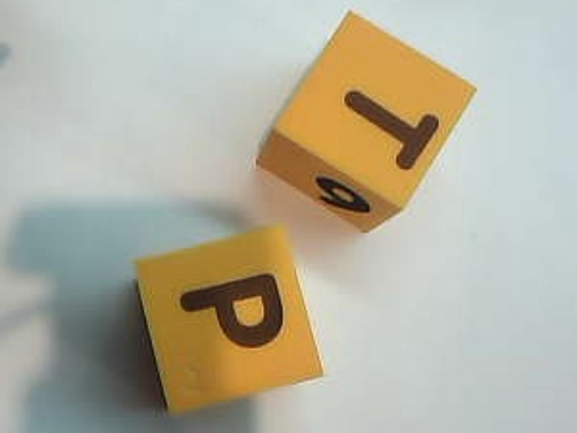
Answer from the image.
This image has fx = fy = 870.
Along the camera's viewing axis, the spot at (304, 264) is 0.333 m out.
Looking through the camera, the spot at (487, 126) is about 0.353 m away.
The distance from the camera to the spot at (377, 74) is 0.297 m.
The depth of the spot at (208, 237) is 0.329 m.
Between the spot at (304, 264) and the spot at (377, 74), the distance is 0.079 m.
The spot at (560, 2) sits 0.367 m from the camera.
In camera coordinates, the spot at (43, 12) has a depth of 0.334 m.
In camera coordinates, the spot at (326, 239) has a depth of 0.336 m.
